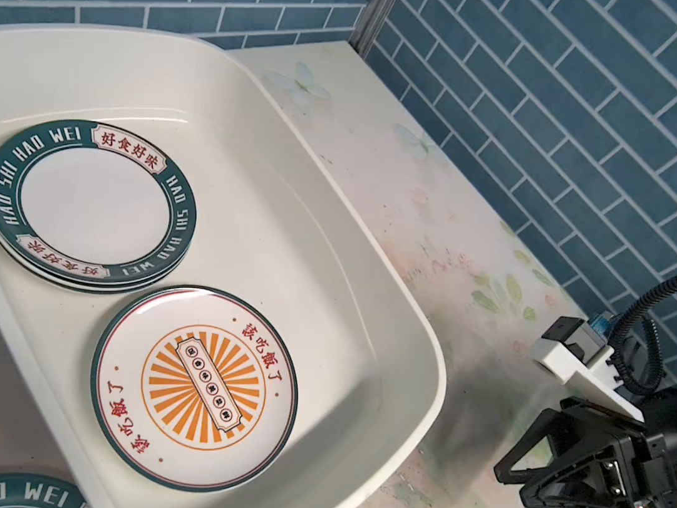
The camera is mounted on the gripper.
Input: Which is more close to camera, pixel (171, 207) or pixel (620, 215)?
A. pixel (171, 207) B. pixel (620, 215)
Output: A
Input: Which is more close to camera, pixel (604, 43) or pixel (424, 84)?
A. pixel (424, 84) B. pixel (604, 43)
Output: B
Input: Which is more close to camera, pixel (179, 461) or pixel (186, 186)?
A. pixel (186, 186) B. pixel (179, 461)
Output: B
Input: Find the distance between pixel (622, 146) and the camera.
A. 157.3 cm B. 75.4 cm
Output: B
